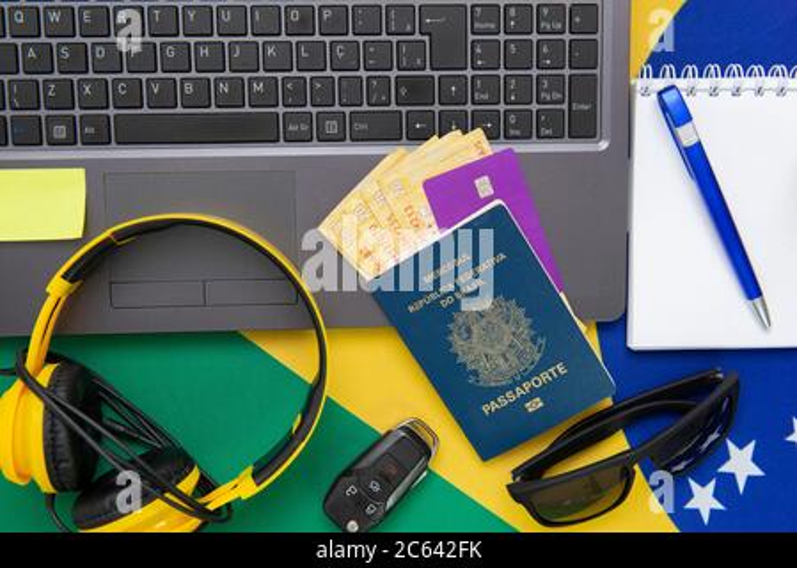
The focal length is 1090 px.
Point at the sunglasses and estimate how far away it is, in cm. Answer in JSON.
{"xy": [616, 473], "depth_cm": 62.1}
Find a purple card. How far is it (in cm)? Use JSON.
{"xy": [487, 190], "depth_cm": 61.8}
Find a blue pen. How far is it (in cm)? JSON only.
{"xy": [710, 194], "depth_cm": 62.2}
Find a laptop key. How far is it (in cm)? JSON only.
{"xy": [196, 128], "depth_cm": 60.3}
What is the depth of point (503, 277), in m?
0.624
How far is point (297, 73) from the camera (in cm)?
60.3
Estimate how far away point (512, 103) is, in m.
0.608
